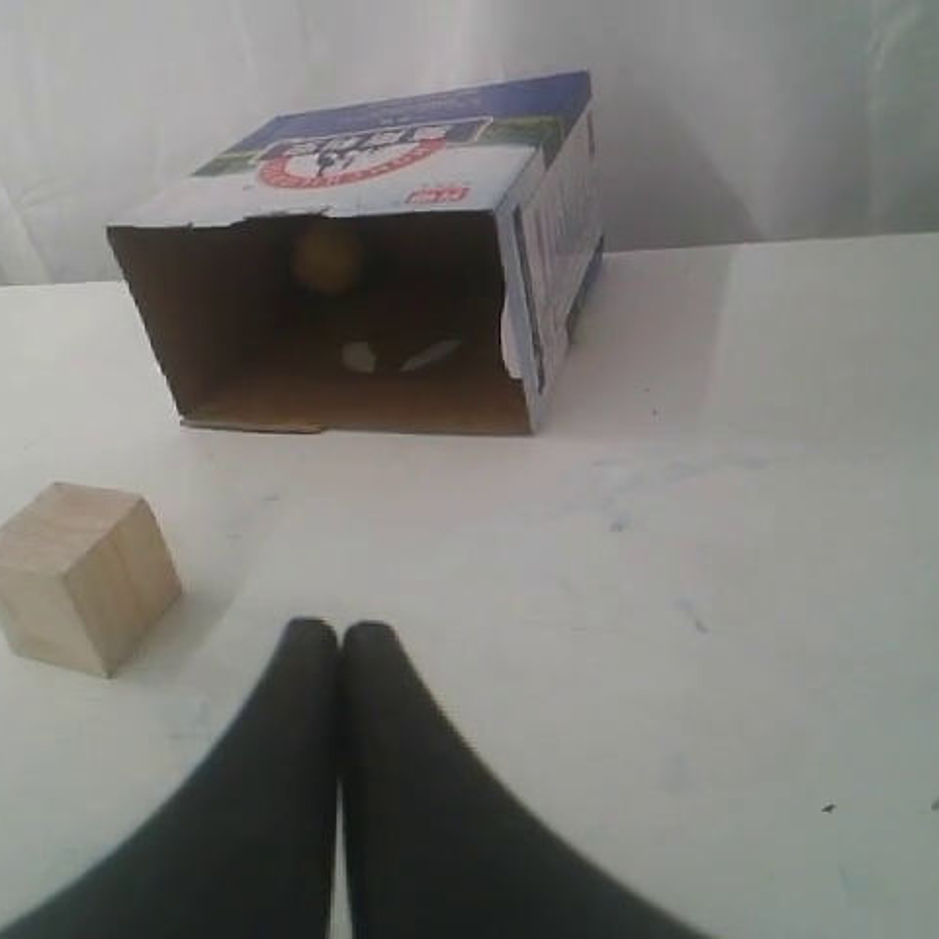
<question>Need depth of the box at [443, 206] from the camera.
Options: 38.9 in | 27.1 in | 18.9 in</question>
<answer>18.9 in</answer>
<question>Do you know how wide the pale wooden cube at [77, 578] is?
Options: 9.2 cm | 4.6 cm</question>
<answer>9.2 cm</answer>
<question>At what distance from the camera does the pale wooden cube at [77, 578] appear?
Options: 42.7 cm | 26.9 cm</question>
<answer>42.7 cm</answer>
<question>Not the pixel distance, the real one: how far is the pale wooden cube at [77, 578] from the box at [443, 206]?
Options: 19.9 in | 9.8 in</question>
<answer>9.8 in</answer>
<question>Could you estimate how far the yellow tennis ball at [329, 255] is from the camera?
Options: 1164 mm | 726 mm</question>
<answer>726 mm</answer>
